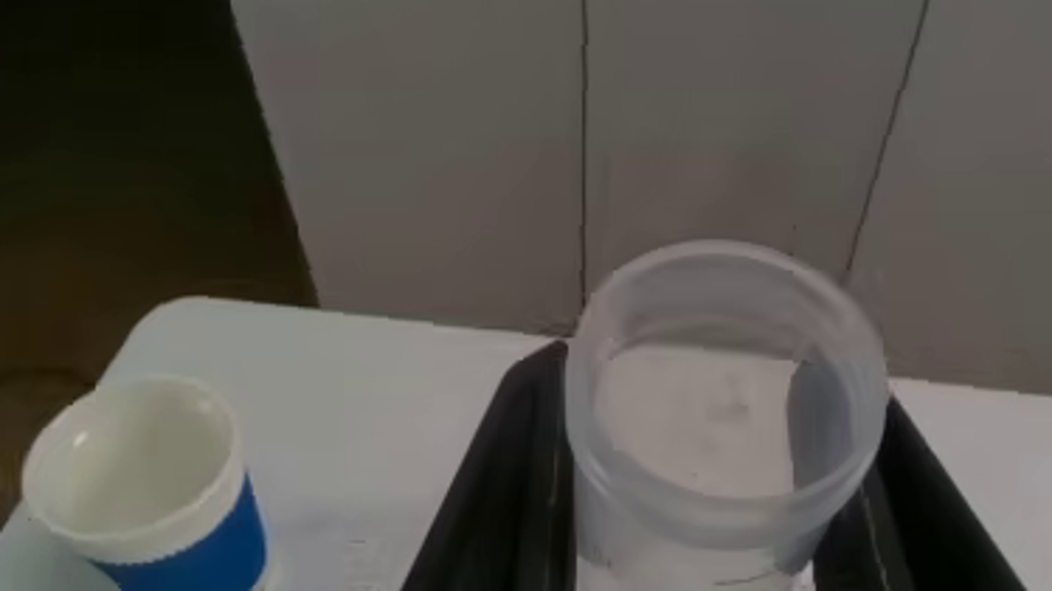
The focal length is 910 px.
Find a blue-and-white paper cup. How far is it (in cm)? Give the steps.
Location: (150, 496)
Edges: (68, 409), (265, 572)
Span in the image = √((265 − 68)² + (572 − 409)²) = 256 px
Real span ≈ 10.3 cm
Depth = focal length × real span ÷ span in the image = 910 × 10.3 ÷ 256 = 36.6 cm
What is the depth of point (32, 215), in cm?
175.2
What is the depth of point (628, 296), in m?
0.101
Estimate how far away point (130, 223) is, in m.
1.736
